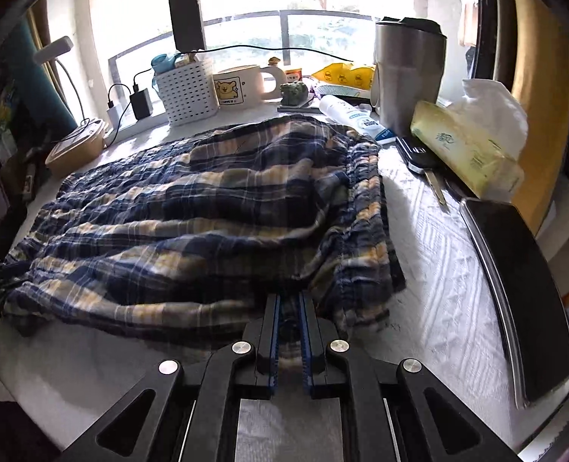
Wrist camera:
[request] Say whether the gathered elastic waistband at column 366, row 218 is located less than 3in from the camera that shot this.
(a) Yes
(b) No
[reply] b
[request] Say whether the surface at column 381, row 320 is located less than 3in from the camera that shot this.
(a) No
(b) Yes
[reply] a
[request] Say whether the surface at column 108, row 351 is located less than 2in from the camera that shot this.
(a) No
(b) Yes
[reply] a
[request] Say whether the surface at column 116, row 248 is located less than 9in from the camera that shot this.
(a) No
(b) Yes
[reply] b
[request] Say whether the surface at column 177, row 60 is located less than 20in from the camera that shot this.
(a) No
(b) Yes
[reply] b
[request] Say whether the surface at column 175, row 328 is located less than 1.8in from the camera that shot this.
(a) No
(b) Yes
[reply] a
